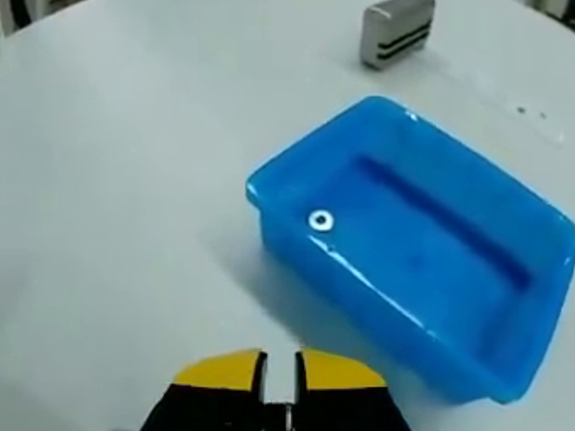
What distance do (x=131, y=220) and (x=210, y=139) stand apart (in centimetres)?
9.1

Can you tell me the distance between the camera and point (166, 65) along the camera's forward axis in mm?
339

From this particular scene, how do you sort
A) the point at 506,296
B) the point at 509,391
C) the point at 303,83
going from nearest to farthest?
the point at 509,391 < the point at 506,296 < the point at 303,83

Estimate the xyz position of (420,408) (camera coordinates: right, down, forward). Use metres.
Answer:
(0.069, 0.102, 0.159)

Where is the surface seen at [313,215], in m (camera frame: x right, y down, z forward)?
(0.016, 0.000, 0.224)

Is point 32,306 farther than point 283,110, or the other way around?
point 283,110

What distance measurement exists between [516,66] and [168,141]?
0.449 metres

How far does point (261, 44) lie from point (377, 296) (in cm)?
32.6

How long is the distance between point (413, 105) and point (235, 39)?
0.216 metres

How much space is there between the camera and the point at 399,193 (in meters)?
0.240

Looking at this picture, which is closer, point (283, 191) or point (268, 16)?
point (283, 191)

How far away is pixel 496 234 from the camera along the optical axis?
20.7cm

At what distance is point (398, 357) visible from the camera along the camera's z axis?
171 mm

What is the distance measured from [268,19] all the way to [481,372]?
0.447 metres

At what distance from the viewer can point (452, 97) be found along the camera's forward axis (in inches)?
12.71

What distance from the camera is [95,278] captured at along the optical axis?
195mm

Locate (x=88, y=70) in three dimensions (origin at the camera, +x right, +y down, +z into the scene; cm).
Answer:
(-22.7, -16.1, 33.7)

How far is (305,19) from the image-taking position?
41.7 centimetres

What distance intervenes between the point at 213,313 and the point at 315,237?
7.5cm

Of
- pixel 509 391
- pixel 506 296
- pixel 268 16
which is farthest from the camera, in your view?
pixel 268 16

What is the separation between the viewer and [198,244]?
21.5cm

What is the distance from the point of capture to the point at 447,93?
1.068 ft

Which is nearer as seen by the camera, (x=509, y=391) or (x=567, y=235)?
(x=509, y=391)
